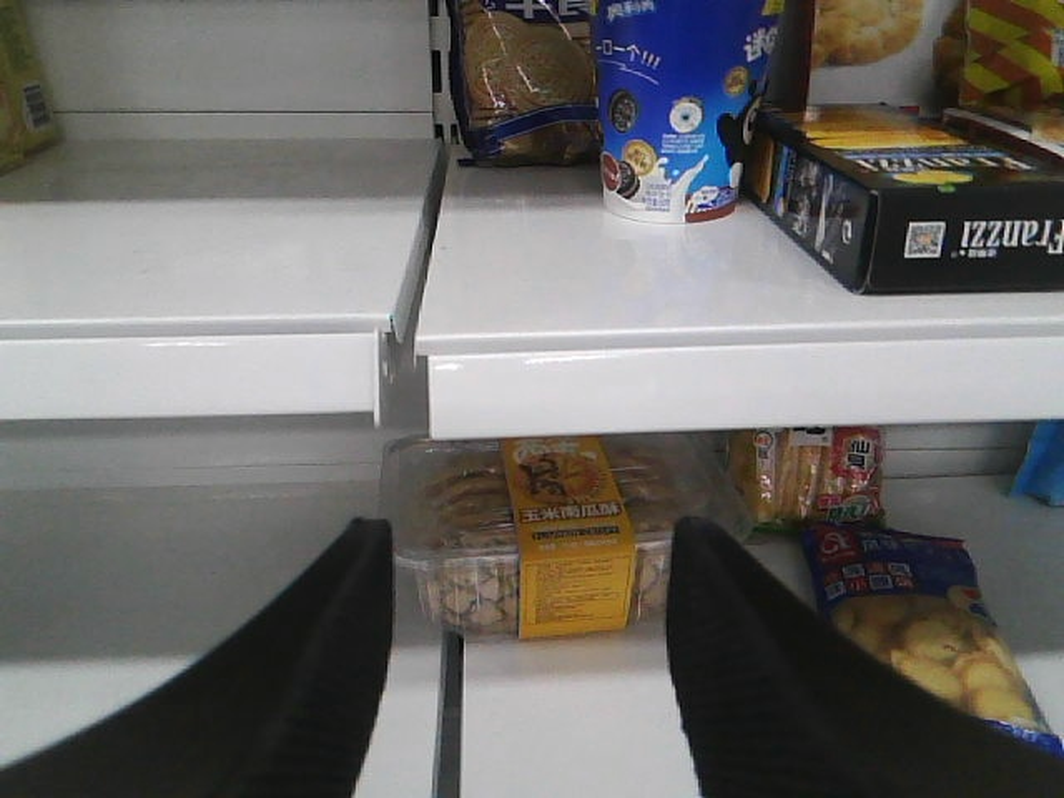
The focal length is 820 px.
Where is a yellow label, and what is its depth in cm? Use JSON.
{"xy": [574, 527], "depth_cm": 50.9}
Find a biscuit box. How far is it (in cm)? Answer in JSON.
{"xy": [906, 206], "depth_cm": 28.9}
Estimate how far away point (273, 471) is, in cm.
71.8
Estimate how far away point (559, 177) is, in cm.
48.4
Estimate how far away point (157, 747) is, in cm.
6.4
